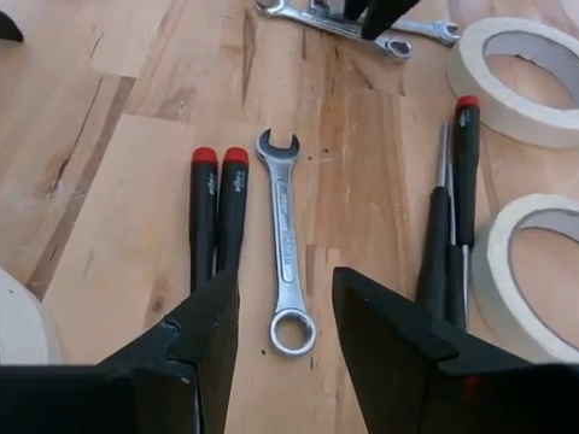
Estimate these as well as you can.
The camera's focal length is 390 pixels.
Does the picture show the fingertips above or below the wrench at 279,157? Below.
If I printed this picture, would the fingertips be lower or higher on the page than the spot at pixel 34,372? Higher.
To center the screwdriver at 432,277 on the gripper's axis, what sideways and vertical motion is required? Right 3.0in and down 1.4in.
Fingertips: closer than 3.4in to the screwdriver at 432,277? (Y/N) N.
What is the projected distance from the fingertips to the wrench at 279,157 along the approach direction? 4.9in.
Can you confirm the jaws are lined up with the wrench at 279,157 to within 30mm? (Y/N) Y.
